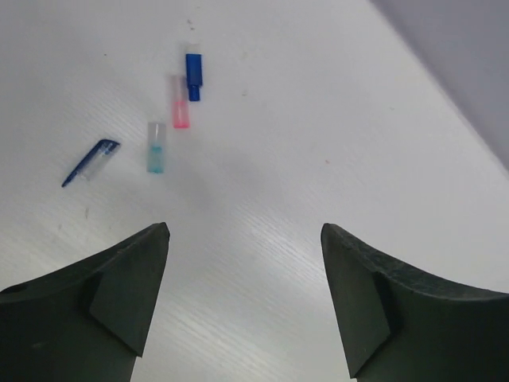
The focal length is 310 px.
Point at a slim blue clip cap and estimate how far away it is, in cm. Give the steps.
Position in the image: (90, 163)
Endpoints: (83, 158), (98, 171)
Apparent size = sqrt((98 - 83)^2 + (171 - 158)^2) = 20 px
Physical size ≈ 1.4 cm
Depth = focal length * physical size / apparent size = 310 * 1.4 / 20 = 21.7 cm
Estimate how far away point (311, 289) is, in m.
0.30
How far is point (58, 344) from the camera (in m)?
0.07
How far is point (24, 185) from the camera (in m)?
0.22
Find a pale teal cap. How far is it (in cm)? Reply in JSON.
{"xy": [156, 149], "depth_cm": 24.3}
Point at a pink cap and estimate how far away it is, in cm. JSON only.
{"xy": [180, 111], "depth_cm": 24.4}
